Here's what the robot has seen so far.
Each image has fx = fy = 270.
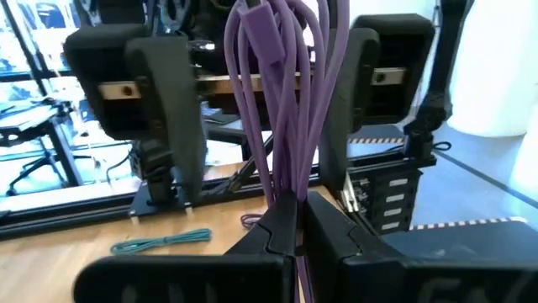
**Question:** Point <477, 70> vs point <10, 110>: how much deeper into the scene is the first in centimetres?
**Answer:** 91 cm.

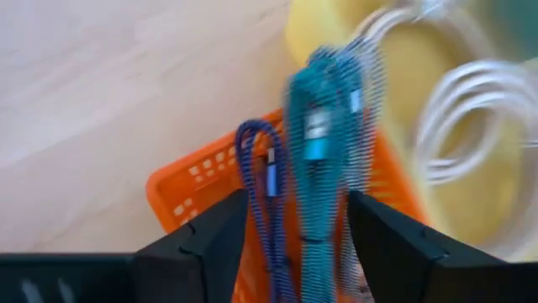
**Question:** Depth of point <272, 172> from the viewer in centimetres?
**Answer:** 12 cm.

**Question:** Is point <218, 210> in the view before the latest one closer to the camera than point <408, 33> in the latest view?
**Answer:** Nope.

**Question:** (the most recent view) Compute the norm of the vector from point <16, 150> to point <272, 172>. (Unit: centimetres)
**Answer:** 14 cm.

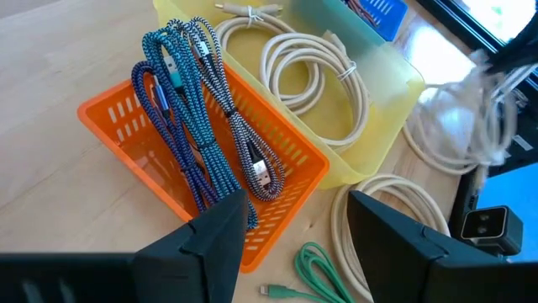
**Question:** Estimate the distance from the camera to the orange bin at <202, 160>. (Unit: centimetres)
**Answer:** 22 cm.

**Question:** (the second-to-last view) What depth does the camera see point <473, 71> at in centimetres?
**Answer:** 18 cm.

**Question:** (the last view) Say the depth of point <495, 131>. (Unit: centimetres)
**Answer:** 45 cm.

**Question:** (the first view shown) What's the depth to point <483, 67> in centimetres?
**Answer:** 265 cm.

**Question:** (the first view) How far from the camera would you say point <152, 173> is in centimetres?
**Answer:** 53 cm.

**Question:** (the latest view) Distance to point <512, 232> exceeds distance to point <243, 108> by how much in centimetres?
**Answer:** 4 cm.

